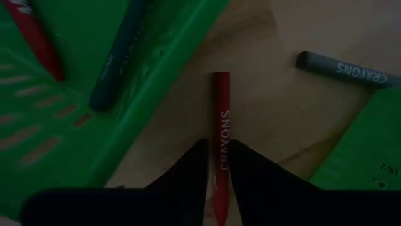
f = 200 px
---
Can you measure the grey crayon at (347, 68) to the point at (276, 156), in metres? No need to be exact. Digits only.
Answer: 0.06
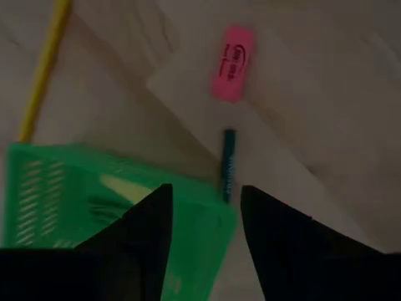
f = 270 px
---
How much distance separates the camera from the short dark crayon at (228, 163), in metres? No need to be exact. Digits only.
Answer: 0.22
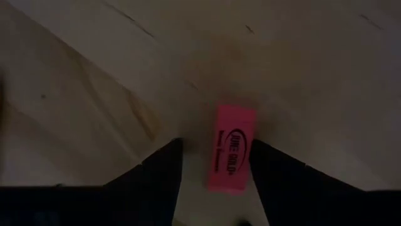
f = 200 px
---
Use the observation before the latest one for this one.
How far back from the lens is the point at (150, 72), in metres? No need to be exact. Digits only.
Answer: 0.21
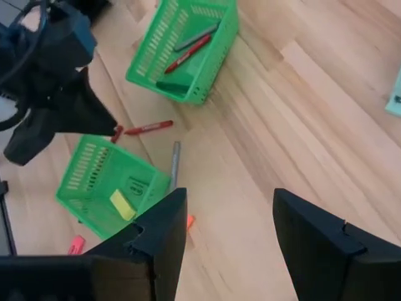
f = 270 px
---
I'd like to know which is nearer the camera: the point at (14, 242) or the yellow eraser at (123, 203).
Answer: yellow eraser at (123, 203)
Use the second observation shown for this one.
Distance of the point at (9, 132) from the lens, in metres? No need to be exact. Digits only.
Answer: 0.23
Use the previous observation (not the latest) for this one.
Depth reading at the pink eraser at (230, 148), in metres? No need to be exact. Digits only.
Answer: 0.11
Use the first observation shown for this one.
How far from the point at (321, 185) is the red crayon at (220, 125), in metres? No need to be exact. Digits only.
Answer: 0.06
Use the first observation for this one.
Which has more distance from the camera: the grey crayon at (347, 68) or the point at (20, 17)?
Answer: grey crayon at (347, 68)
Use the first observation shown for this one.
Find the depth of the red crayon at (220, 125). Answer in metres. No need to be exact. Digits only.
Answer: 0.10
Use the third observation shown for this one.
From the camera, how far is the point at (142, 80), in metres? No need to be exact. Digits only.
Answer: 0.11
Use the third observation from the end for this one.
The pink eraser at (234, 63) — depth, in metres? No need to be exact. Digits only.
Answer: 0.20
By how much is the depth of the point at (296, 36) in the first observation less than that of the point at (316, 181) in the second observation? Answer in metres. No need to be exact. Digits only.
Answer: 0.12
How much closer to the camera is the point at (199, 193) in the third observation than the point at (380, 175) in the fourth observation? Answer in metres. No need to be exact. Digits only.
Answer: 0.16
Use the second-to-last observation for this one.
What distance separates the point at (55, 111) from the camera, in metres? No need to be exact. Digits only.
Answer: 0.11
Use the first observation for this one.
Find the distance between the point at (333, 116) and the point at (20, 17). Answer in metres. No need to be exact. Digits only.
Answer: 0.15
